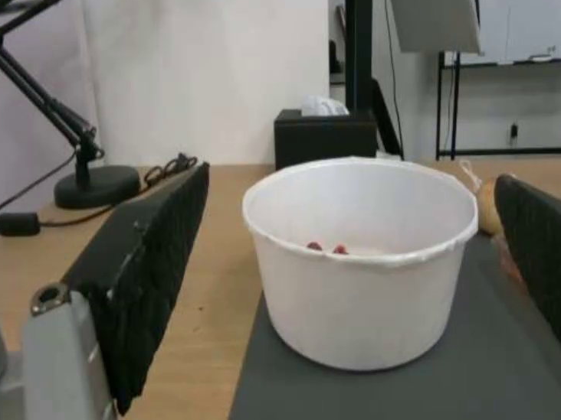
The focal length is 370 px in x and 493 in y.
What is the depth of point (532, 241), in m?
0.100
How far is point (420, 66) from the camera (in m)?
2.898
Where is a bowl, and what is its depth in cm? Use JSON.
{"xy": [361, 258], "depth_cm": 26.4}
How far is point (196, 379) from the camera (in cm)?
31.6
